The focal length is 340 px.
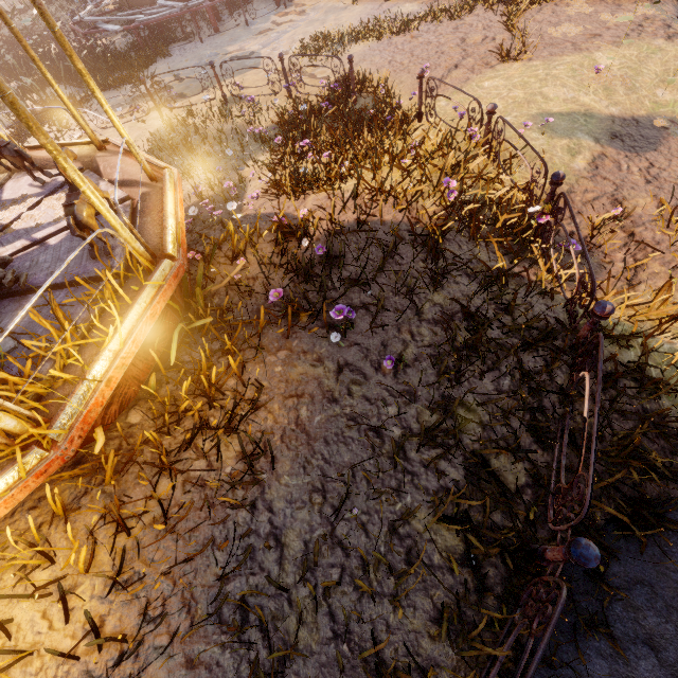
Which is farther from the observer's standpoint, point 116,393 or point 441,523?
point 116,393

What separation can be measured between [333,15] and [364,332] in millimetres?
14827

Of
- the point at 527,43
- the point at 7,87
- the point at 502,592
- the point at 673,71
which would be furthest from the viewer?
the point at 527,43

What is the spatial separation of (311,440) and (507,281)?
2.86 meters

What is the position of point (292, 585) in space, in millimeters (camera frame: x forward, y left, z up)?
(2596, 353, -1886)

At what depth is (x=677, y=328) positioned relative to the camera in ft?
12.7

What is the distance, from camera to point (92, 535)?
267cm

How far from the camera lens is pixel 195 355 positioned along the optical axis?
4312 millimetres

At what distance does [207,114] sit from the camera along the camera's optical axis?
9320mm

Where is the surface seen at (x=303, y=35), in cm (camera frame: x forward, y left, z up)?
(1165, 122, 1043)

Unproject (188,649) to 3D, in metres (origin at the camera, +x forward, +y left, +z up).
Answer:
(2.37, 1.06, -2.17)

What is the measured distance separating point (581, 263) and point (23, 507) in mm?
6993

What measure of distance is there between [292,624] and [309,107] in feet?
29.3

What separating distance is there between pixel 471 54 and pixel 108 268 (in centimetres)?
979

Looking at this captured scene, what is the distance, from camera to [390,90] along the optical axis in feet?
25.0

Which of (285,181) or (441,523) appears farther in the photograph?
(285,181)

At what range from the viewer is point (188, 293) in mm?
4512

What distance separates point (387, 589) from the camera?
251 cm

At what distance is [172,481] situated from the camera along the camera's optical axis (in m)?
3.04

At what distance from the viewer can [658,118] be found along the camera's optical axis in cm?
623

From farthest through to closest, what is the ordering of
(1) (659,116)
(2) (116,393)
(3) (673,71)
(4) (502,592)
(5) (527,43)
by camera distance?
1. (5) (527,43)
2. (3) (673,71)
3. (1) (659,116)
4. (2) (116,393)
5. (4) (502,592)

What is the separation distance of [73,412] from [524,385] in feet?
13.4

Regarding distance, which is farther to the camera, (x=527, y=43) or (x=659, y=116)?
(x=527, y=43)
